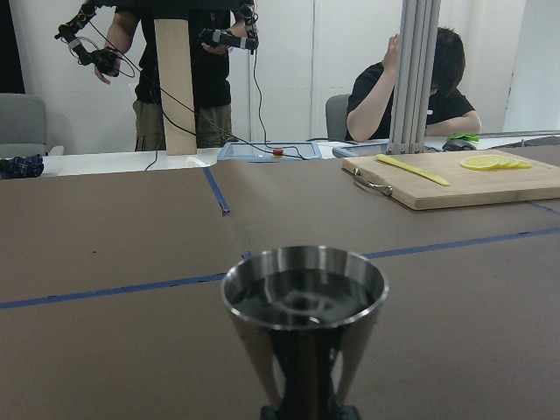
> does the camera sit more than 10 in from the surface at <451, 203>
Yes
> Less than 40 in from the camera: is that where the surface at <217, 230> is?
Yes
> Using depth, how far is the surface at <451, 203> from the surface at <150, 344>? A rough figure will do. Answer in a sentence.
I get 16 in.
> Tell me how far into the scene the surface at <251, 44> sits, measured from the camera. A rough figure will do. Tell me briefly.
Approximately 51 in.
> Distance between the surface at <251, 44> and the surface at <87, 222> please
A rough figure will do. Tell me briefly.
Somewhere around 39 in.
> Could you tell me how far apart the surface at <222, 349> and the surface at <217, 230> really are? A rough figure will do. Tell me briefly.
8 in or so.
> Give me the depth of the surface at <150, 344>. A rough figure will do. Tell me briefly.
11 in, roughly.
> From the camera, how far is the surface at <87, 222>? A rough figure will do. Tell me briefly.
About 19 in from the camera.
